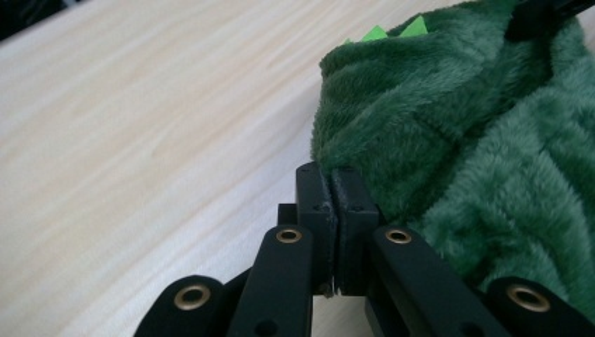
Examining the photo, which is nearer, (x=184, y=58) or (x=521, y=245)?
(x=521, y=245)

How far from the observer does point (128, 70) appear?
0.23 m

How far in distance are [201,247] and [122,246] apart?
1.75 inches

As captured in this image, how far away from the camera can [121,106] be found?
21.2 cm

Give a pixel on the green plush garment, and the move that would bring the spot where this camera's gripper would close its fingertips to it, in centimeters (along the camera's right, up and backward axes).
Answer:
[484, 141], offset (6.2, 1.8, -0.3)

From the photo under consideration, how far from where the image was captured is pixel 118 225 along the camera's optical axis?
17.2 cm

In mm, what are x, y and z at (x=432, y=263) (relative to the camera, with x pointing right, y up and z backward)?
(28, -20, -63)

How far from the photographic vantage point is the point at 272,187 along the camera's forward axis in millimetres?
177

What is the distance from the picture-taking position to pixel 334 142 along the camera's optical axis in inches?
4.41

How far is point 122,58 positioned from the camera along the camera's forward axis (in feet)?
0.77

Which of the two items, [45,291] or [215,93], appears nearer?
[45,291]

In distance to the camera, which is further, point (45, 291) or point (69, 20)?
point (69, 20)

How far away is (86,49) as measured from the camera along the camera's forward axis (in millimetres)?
240

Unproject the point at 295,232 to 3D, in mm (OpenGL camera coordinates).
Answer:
(-1, -16, -75)

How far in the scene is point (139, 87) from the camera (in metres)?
0.22

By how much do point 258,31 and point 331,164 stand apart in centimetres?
17.1

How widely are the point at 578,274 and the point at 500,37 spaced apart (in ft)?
0.27

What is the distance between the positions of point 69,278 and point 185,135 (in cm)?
10.1
